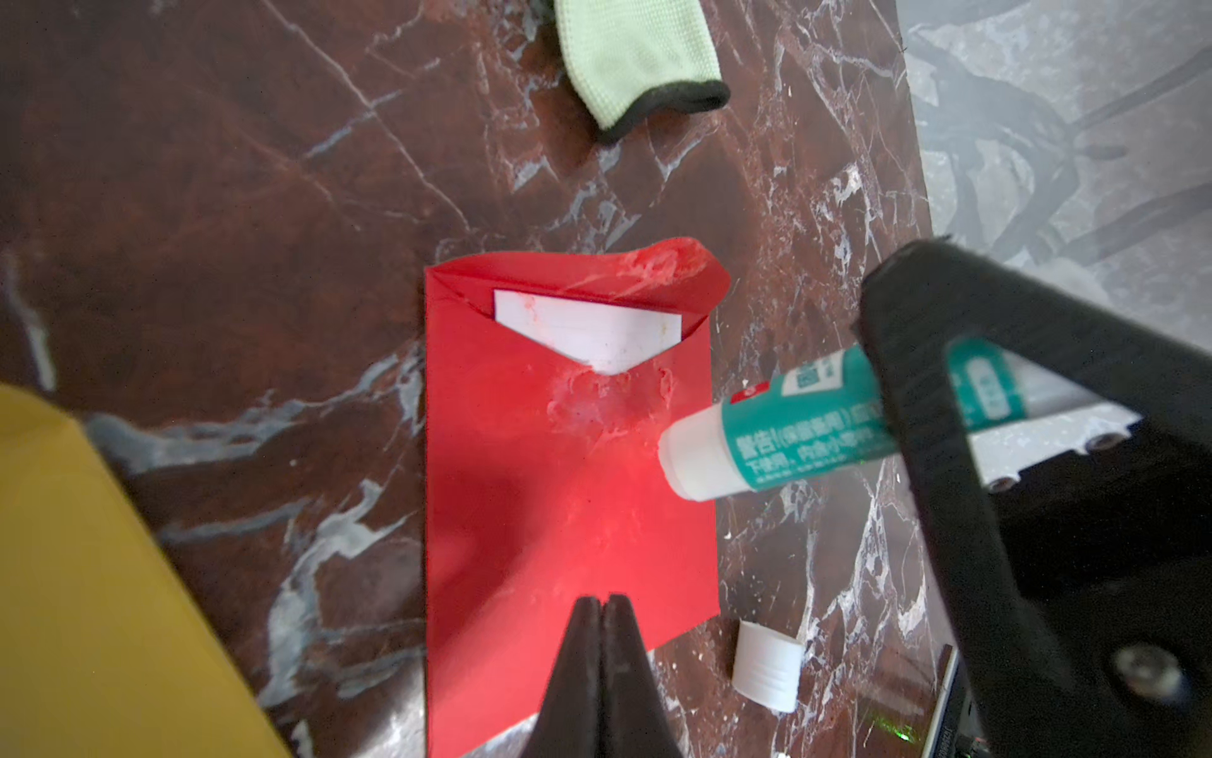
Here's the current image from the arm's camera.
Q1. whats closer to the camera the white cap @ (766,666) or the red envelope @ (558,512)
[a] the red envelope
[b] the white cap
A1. [a] the red envelope

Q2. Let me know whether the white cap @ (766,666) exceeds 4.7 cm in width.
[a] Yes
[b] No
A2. [b] No

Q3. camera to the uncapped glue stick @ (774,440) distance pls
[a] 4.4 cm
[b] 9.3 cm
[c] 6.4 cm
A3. [b] 9.3 cm

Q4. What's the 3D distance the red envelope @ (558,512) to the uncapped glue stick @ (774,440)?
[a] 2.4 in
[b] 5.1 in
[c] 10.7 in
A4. [a] 2.4 in

